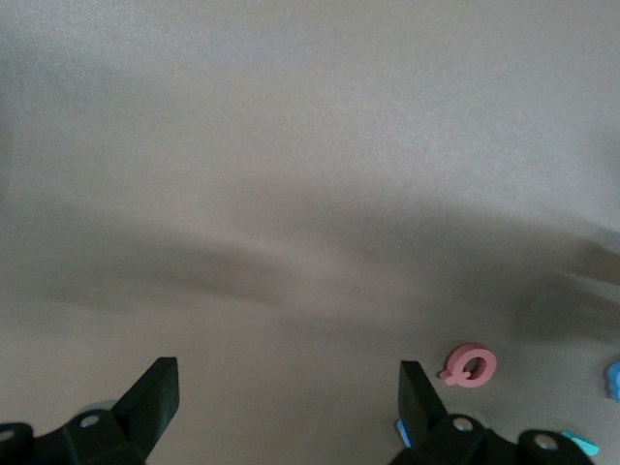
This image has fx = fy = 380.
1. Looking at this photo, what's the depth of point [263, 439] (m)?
approx. 0.259 metres
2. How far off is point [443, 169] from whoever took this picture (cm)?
approx. 21.9 centimetres
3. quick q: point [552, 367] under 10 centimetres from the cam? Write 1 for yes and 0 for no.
0
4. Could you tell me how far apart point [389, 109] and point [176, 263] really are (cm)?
approx. 14.6 centimetres
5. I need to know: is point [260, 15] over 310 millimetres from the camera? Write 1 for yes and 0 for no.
0
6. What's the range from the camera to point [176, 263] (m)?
approx. 0.211 metres
